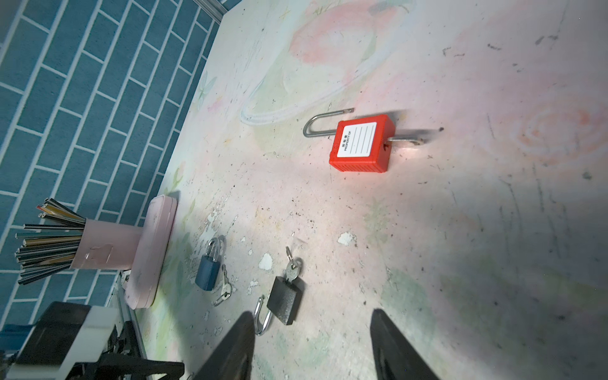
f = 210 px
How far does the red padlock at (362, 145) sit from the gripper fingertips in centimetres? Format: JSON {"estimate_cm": 12.6}
